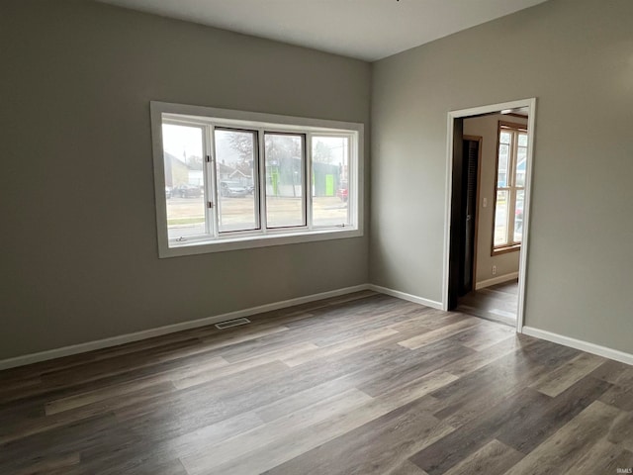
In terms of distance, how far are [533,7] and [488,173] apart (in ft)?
7.43

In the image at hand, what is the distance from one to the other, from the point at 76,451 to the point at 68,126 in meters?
2.43

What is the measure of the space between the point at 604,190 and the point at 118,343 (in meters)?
4.31

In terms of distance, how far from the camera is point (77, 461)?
2.07 metres

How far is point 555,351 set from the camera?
10.8 feet

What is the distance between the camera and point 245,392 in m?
2.74

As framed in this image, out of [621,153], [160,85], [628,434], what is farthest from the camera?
[160,85]

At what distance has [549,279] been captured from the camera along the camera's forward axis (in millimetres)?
3500

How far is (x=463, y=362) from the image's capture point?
10.3 ft

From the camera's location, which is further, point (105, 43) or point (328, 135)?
point (328, 135)

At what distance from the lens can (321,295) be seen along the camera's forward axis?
4.90 meters

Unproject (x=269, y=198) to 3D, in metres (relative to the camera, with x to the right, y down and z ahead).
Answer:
(-0.55, -0.45, 4.57)

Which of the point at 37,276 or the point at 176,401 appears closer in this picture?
the point at 176,401

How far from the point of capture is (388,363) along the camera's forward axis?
3.14 metres

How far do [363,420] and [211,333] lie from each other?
194 centimetres

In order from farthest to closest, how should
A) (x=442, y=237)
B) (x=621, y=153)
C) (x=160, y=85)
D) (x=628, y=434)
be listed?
1. (x=442, y=237)
2. (x=160, y=85)
3. (x=621, y=153)
4. (x=628, y=434)

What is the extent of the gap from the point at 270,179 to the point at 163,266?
1.55 m

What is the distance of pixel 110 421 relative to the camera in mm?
2420

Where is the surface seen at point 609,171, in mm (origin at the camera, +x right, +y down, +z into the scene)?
(2293, -514, 3072)

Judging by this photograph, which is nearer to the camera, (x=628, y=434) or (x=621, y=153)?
(x=628, y=434)

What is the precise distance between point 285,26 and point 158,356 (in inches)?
128

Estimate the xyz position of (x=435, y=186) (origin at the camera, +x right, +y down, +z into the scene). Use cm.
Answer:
(133, -57, 438)

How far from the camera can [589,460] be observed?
2.03m
